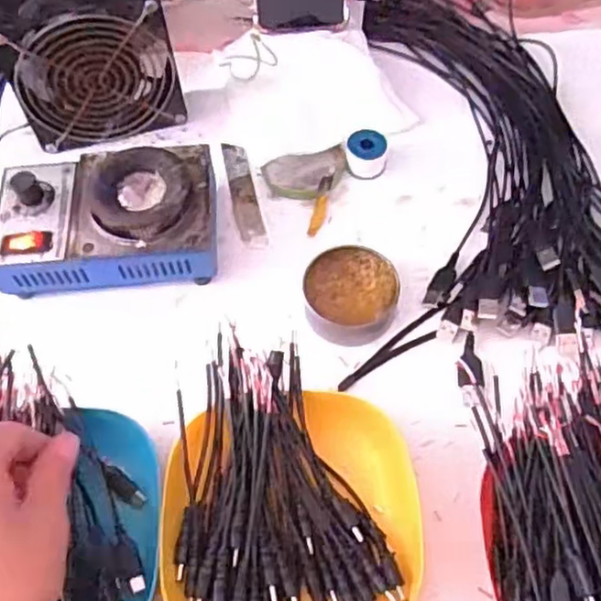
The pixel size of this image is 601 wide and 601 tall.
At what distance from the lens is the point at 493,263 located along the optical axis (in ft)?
1.518

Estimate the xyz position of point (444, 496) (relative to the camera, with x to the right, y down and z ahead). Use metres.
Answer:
(0.085, 0.116, 0.401)

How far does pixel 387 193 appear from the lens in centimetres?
51.6

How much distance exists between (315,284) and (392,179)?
0.386 ft

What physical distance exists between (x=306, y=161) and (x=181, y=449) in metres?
0.250

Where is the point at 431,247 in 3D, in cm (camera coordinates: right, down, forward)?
(9.4, -3.8, 48.8)

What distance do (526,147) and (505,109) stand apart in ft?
0.139

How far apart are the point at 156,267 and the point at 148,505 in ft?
0.504

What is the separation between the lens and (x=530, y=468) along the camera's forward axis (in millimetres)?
371

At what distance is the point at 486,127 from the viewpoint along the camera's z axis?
1.752ft

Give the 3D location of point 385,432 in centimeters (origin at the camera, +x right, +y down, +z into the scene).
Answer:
(4.9, 7.6, 39.1)

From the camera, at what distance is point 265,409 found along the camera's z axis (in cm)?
38.8

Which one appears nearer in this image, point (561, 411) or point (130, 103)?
point (561, 411)

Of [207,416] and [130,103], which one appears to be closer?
[207,416]

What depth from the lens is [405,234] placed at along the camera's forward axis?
50.0cm

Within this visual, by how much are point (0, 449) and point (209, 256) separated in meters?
0.201

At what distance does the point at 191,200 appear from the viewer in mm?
461

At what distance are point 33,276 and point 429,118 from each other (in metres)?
0.322

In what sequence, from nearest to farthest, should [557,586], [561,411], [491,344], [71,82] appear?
[557,586] < [561,411] < [491,344] < [71,82]

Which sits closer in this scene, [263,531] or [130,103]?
[263,531]

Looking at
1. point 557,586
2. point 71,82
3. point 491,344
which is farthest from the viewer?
point 71,82

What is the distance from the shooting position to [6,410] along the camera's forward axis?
0.397 metres

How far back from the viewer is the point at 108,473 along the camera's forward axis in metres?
0.401
